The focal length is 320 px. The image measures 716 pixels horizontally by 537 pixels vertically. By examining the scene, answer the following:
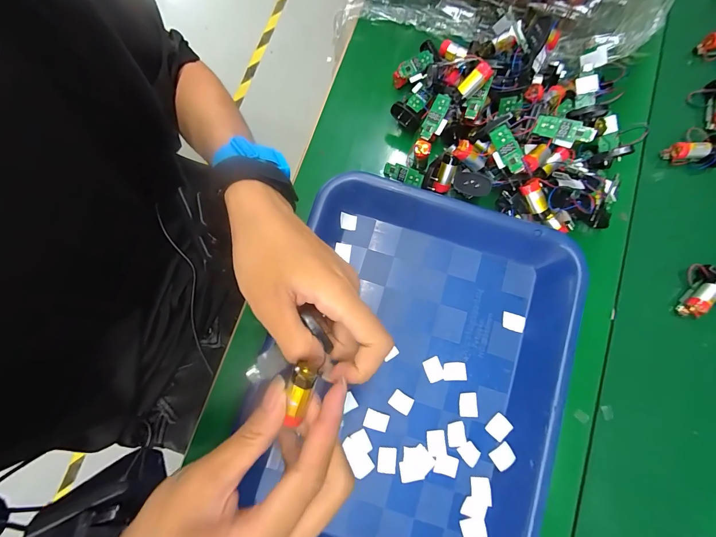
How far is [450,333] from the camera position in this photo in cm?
30.2

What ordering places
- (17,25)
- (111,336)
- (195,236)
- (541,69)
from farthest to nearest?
(541,69) → (111,336) → (195,236) → (17,25)

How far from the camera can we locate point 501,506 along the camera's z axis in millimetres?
267

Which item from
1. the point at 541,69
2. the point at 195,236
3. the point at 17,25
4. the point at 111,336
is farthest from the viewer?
the point at 541,69

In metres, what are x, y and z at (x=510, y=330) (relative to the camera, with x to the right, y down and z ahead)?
(0.146, 0.059, 0.304)

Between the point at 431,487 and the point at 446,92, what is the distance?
361mm

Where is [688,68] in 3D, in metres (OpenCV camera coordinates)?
(0.377, -0.229, 0.364)

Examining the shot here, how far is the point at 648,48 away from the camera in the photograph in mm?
333

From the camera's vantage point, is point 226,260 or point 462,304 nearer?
point 226,260

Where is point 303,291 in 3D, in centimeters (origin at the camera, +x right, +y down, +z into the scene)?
(-3.2, 1.3, 19.0)

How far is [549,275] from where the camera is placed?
29.3 cm

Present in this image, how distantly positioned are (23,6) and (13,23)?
11 millimetres

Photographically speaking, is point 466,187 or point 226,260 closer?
point 226,260

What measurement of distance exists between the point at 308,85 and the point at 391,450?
148.4 cm

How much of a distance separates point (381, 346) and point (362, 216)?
16.4 centimetres

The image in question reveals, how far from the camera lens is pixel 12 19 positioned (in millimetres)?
159

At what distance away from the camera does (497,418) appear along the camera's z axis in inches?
11.32

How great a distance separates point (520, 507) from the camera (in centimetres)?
25.5

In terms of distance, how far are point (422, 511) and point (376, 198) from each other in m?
0.28

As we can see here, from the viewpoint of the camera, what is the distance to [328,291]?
7.40 inches

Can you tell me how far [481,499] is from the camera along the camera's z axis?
0.28 m

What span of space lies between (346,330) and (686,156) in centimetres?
40.1
